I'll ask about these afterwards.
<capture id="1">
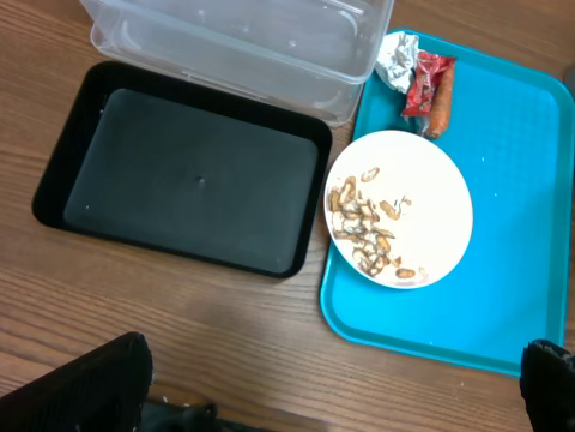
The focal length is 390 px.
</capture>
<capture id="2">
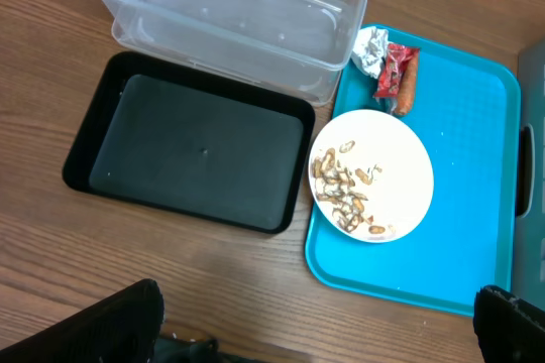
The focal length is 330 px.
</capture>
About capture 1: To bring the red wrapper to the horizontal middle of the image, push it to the left.
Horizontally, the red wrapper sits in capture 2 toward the right.
